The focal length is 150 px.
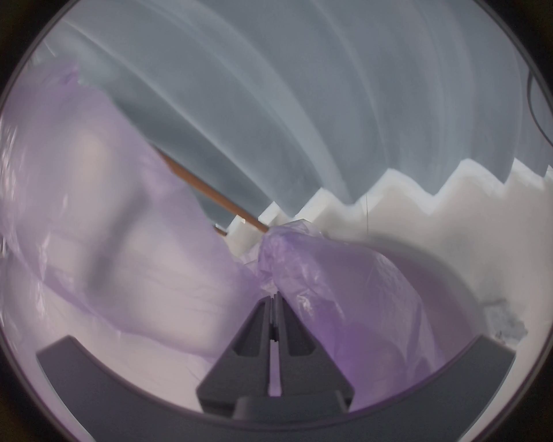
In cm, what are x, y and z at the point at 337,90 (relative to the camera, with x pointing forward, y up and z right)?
(16.0, 19.0, 9.0)

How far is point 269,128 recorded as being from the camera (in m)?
0.29

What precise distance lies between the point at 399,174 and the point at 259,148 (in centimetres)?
35.0

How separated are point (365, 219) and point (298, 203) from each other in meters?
0.19

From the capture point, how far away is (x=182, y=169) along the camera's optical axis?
26.5 centimetres

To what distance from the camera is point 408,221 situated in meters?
0.26

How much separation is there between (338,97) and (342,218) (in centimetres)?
29.1

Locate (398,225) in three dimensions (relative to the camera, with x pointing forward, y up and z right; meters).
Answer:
(0.274, -0.008, 0.276)

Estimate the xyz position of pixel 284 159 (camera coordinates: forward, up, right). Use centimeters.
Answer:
(33.8, 14.8, 2.3)

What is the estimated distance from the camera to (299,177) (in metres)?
0.37

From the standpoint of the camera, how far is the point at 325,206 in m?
0.44

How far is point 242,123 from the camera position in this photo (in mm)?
271

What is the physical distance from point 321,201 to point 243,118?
310 mm

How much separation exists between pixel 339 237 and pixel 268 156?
266 mm

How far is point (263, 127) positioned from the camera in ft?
0.93

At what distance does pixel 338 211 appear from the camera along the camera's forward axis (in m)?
0.40

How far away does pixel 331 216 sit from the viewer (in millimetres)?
412
